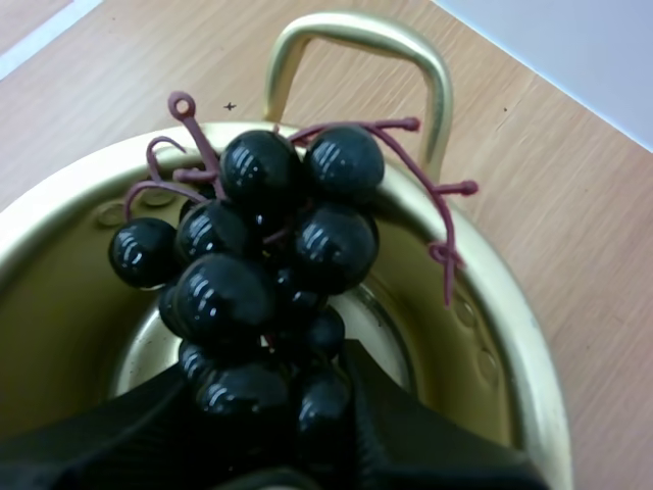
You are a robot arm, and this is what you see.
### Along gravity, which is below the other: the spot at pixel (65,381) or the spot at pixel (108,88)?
It's the spot at pixel (108,88).

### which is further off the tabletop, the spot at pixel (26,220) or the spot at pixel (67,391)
The spot at pixel (26,220) is higher.

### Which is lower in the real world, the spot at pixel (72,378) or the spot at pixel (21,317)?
It's the spot at pixel (72,378).

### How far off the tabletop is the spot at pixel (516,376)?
It's 69 millimeters up.

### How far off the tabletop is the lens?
It's 170 millimeters up.

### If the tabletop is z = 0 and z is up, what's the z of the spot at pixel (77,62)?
It's 0 millimeters up.

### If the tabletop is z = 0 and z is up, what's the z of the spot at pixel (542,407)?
Its height is 73 millimeters.

